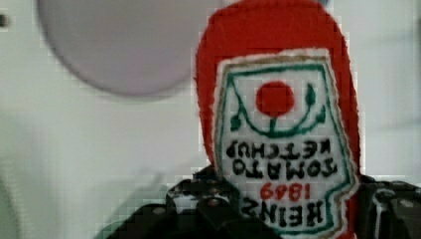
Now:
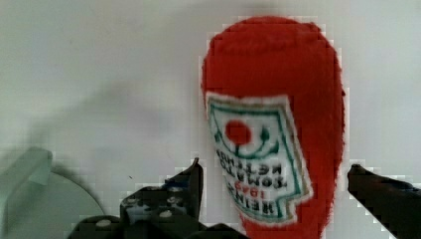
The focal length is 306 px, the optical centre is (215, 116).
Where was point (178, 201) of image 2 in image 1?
on the gripper
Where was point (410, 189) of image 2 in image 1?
on the gripper
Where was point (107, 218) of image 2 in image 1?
on the gripper
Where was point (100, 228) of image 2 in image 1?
on the gripper
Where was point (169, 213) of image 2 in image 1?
on the gripper
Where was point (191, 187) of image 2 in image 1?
on the gripper
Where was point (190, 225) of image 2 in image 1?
on the gripper
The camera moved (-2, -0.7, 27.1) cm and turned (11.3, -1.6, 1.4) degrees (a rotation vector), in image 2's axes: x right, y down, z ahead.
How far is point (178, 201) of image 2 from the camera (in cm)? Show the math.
In image 1: it moves with the camera, so can't triangulate
Estimated depth ≈ 11.3 cm
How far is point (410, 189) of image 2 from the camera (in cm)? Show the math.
In image 1: it moves with the camera, so can't triangulate
Estimated depth ≈ 12.6 cm
